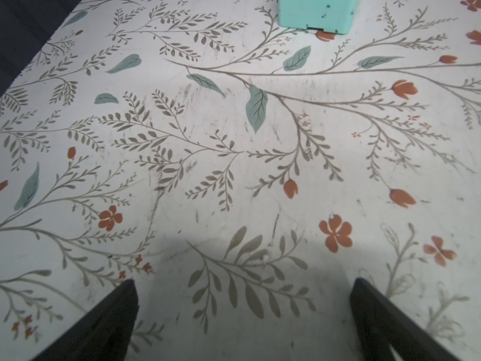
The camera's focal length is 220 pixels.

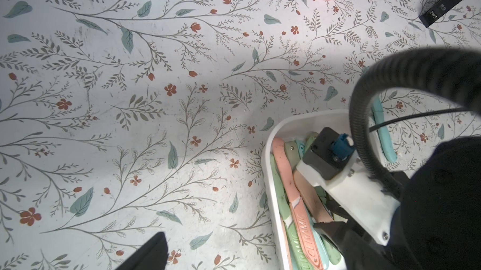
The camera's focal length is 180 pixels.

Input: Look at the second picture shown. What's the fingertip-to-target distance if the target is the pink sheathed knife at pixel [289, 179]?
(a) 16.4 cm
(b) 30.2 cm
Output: a
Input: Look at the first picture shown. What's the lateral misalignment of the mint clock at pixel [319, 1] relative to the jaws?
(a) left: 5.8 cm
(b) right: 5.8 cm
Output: b
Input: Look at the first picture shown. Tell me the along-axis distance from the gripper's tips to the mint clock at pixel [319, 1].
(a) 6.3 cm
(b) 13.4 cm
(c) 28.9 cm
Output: b
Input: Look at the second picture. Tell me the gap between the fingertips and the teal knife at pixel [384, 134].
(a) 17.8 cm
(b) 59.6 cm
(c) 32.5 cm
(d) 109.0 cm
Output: c
